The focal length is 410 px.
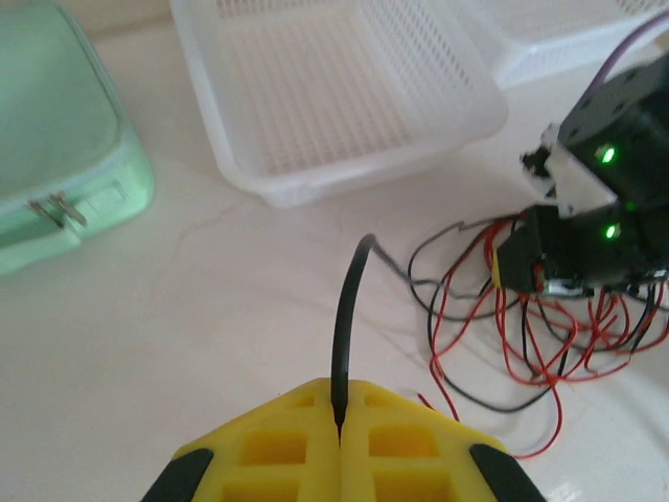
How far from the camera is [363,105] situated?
1.581 feet

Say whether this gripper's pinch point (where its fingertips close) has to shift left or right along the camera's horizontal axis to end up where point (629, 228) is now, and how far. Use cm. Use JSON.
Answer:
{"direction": "right", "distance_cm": 18.1}

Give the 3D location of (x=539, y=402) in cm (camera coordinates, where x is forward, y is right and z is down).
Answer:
(36.8, 18.5, 13.7)

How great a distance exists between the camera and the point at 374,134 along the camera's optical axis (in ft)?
1.53

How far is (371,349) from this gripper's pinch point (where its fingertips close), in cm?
28.9

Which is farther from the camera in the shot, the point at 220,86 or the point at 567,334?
the point at 220,86

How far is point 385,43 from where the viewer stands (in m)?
0.50

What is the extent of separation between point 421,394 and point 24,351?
34.8 cm

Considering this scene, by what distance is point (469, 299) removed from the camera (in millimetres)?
403

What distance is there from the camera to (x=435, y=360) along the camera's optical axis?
37.4 cm

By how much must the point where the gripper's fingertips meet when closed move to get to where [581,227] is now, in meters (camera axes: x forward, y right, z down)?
(0.192, 0.171, -0.051)

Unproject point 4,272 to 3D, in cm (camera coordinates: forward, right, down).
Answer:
(35.5, -28.8, 1.9)

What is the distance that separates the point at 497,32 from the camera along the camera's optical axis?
0.41m

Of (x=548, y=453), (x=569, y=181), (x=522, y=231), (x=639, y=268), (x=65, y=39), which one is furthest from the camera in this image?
(x=65, y=39)

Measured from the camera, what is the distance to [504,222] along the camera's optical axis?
439 millimetres

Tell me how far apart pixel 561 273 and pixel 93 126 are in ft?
1.28

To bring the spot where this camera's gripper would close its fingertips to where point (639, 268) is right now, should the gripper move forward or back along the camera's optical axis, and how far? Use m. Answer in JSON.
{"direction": "forward", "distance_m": 0.160}

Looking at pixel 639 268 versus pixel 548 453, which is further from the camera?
pixel 548 453

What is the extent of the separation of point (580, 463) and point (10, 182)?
52.3cm

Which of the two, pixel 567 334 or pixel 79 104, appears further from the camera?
pixel 567 334

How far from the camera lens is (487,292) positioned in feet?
1.33

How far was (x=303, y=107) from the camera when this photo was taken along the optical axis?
474 mm

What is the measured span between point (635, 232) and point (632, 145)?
66 millimetres

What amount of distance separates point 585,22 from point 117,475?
0.77 m

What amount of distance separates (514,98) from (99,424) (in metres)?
0.57

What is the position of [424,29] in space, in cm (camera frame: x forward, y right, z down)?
(44.0, 9.7, -23.8)

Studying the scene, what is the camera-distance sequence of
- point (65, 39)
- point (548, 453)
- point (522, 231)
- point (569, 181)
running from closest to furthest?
point (569, 181)
point (522, 231)
point (548, 453)
point (65, 39)
